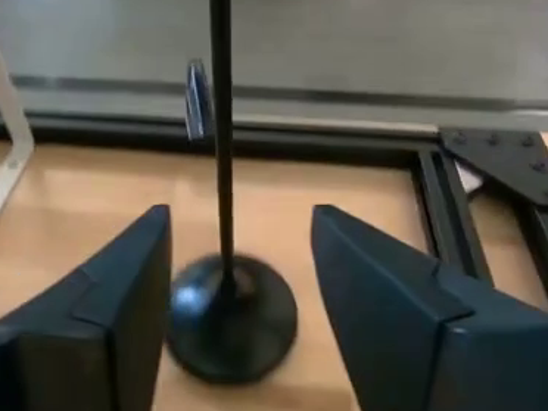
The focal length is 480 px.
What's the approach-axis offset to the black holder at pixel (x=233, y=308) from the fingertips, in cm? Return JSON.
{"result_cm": 9.8}

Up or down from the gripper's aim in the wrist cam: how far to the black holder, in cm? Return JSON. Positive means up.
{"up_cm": -10.1}

